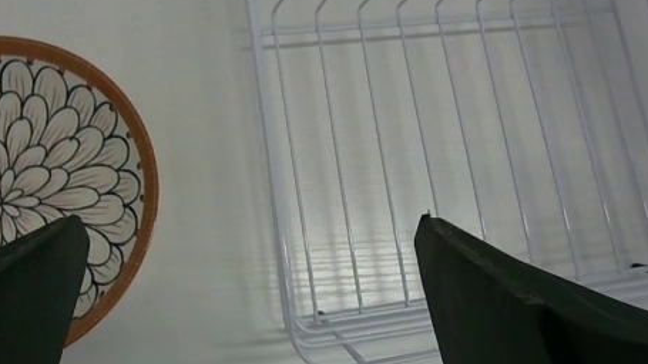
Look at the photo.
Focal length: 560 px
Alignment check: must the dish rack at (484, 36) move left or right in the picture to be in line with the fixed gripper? left
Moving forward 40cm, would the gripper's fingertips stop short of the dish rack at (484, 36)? nope
